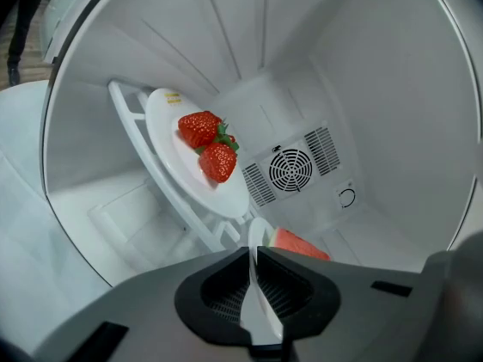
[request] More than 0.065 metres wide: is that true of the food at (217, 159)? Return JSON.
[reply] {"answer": false}
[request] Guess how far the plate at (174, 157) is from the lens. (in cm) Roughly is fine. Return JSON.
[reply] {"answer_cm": 8}
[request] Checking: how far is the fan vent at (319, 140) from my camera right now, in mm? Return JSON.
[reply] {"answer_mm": 208}
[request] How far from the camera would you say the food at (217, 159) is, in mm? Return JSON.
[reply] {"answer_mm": 98}
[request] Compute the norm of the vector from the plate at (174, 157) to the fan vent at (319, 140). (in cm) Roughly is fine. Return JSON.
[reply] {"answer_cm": 22}
